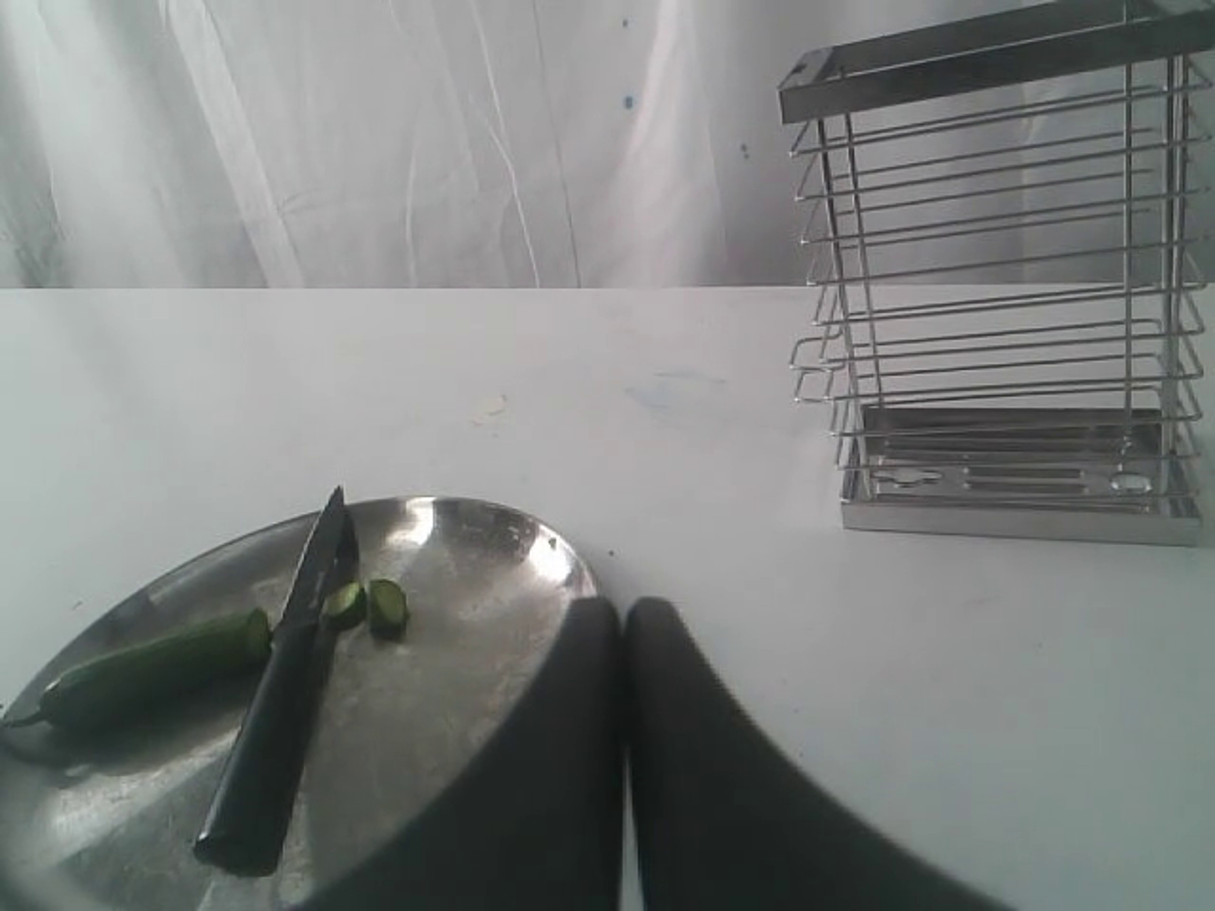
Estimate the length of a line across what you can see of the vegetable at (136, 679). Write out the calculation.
Actual size ~ 2.7 cm
Edge pixels: (126, 649), (147, 708)
Size in the image = sqrt((147 - 126)**2 + (708 - 649)**2) = 63 px
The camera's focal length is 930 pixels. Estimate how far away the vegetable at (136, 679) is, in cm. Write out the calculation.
Distance = focal length * actual size / size in the image = 930 * 2.7 / 63 = 39.9 cm
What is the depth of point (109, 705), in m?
0.399
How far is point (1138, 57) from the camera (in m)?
0.321
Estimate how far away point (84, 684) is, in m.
0.400
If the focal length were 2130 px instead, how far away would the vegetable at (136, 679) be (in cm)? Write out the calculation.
Distance = focal length * actual size / size in the image = 2130 * 2.7 / 63 = 91.3 cm
